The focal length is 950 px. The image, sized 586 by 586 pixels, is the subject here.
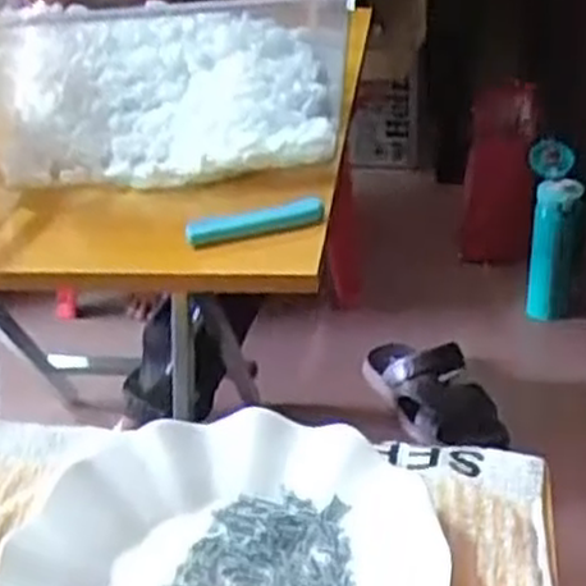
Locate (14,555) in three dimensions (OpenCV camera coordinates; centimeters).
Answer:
(-11.9, 11.2, 40.2)

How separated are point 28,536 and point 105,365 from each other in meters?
0.892

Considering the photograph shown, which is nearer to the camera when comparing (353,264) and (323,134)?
(323,134)

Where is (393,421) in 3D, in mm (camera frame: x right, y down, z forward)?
(137, 175, 1288)

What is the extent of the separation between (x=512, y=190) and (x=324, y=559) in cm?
119.0

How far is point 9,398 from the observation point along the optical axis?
1290mm

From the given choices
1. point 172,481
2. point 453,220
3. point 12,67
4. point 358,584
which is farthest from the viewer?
point 453,220

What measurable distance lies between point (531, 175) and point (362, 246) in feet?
0.971

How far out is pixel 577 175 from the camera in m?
1.396

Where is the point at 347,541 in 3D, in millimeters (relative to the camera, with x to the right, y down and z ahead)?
(24, 109, 412)

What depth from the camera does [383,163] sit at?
1.943 m

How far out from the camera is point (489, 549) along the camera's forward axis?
411 millimetres

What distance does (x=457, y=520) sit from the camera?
1.402 ft

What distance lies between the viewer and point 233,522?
0.429 metres

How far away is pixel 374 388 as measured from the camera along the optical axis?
129.7 cm

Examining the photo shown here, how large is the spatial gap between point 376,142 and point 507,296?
45.3 centimetres

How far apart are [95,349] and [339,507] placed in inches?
35.11

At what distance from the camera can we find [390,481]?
43.7 cm

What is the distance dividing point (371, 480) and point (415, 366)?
0.807 m

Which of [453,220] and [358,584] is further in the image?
[453,220]

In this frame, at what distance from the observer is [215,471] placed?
452mm

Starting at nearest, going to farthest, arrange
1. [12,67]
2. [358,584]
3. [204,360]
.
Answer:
1. [358,584]
2. [12,67]
3. [204,360]

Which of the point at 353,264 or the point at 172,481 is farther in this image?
the point at 353,264
